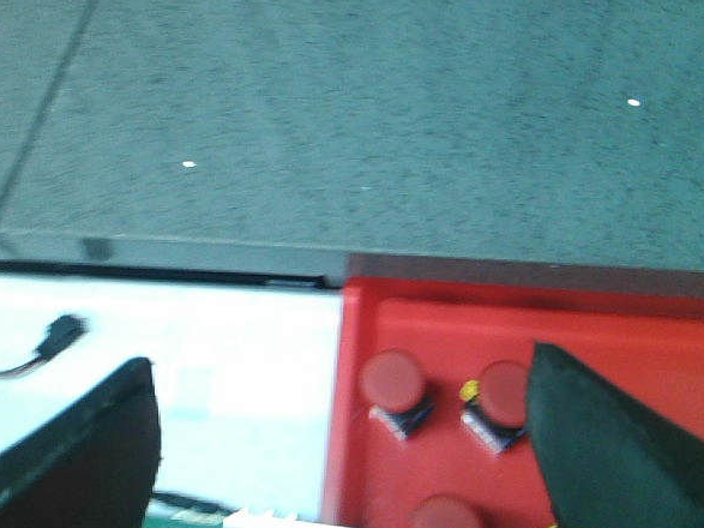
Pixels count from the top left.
TCP to the red-capped button at column 443, row 515 along tool axis - 5.6 inches
sideways and up-down fingertip shift to the red-capped button at column 443, row 515 - right 2.0 inches and down 6.9 inches
side offset from the jaws to the red button at column 392, row 379 - right 1.1 inches
the red tray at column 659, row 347 lateral offset from jaws - right 8.6 inches
